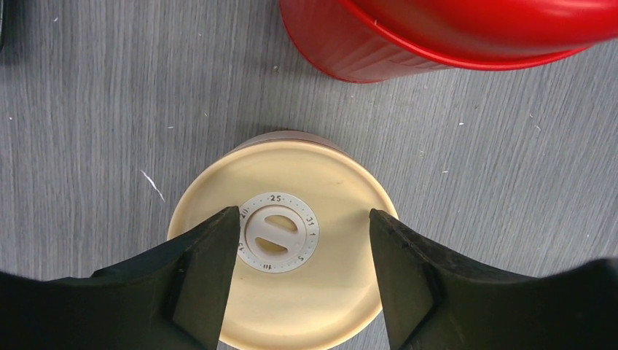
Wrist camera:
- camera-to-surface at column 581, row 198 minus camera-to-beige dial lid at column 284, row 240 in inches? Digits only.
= 3.3
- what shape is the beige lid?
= round
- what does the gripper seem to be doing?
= grasping a round lidded container
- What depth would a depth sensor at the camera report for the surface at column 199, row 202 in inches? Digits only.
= 5.6
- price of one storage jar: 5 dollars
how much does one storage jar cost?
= 5 dollars
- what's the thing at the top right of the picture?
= a shiny red plastic container
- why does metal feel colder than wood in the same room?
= metal conducts heat away from your hand faster than wood does.
